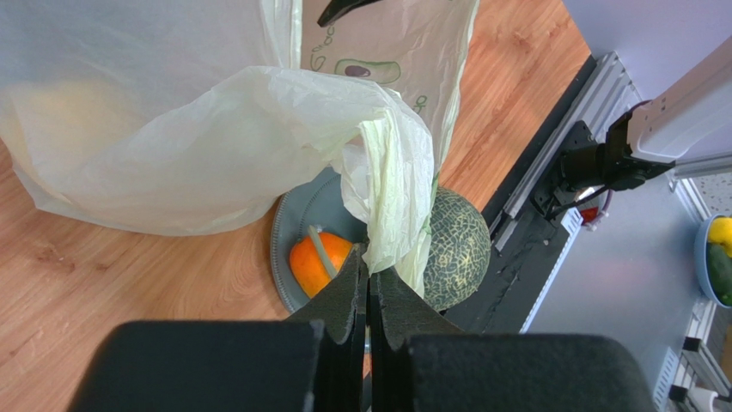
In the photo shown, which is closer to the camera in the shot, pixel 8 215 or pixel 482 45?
pixel 8 215

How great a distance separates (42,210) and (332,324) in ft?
1.03

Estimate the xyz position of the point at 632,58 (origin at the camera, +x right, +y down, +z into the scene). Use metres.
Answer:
(0.503, -0.291, 0.707)

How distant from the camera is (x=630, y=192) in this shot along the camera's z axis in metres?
0.68

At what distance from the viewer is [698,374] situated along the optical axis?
73.1cm

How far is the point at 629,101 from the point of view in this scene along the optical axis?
28.38 inches

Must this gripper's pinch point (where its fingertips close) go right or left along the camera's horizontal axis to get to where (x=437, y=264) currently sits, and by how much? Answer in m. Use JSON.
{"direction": "right", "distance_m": 0.055}

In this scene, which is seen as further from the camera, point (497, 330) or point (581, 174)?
point (581, 174)

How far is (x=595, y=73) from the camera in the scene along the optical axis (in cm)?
69.2

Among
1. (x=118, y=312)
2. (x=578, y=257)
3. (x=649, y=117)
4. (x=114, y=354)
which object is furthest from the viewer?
(x=578, y=257)

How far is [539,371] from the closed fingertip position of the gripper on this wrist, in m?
0.12

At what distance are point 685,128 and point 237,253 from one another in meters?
0.49

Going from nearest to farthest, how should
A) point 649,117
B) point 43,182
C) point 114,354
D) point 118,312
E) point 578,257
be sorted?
point 114,354 < point 43,182 < point 118,312 < point 649,117 < point 578,257

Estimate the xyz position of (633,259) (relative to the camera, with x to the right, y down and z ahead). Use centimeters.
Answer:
(47.5, 9.1, 66.7)

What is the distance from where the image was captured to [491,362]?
0.03 metres

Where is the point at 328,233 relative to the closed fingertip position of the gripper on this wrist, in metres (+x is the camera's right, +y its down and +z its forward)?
(-0.040, 0.005, 0.199)

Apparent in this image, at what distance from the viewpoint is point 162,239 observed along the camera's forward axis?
31.5 cm

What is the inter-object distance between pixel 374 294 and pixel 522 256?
0.48 m

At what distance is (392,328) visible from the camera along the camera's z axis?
0.241 ft

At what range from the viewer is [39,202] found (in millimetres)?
275

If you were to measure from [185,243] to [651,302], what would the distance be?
30.95 inches

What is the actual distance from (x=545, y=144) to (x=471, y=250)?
0.36 m

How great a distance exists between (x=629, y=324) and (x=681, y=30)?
0.51 metres

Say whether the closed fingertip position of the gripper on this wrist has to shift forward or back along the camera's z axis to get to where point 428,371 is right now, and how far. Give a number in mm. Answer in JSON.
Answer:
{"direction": "back", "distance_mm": 118}

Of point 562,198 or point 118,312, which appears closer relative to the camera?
point 118,312

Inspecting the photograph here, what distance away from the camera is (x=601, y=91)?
2.220ft

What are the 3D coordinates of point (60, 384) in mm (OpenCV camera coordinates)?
(-232, 130, 274)
